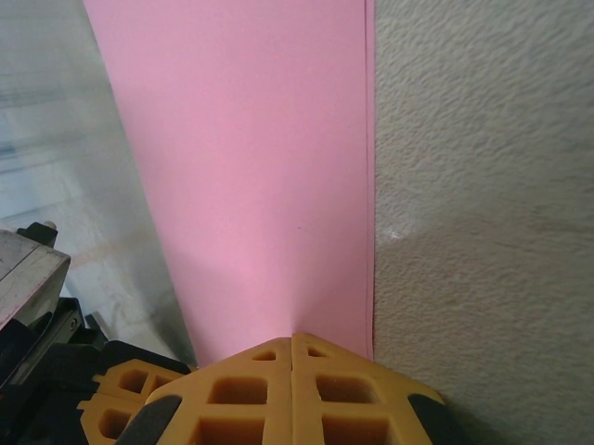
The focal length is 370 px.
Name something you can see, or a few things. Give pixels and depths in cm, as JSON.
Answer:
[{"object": "paper", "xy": [259, 166], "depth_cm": 7.7}]

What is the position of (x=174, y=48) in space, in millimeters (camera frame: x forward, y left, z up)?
(85, 28, 40)

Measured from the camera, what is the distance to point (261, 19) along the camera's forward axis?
0.061 metres

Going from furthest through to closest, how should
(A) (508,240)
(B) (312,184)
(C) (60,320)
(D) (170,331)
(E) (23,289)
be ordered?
(D) (170,331) > (C) (60,320) > (E) (23,289) > (B) (312,184) > (A) (508,240)

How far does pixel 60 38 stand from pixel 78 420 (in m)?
0.153

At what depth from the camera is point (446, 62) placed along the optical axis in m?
0.042

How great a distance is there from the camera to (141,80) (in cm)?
10.6

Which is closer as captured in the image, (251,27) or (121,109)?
(251,27)

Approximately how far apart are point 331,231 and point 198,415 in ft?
0.125

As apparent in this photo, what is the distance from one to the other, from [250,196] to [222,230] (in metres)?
0.022

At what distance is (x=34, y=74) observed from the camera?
0.716 ft

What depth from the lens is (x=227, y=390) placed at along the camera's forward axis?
0.073 m

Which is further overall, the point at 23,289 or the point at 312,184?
the point at 23,289

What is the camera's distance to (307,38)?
0.181 ft

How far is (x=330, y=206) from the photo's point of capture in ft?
0.212

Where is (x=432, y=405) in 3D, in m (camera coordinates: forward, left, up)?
(0.060, -0.023, -0.031)

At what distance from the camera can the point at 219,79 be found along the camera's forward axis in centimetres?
7.6
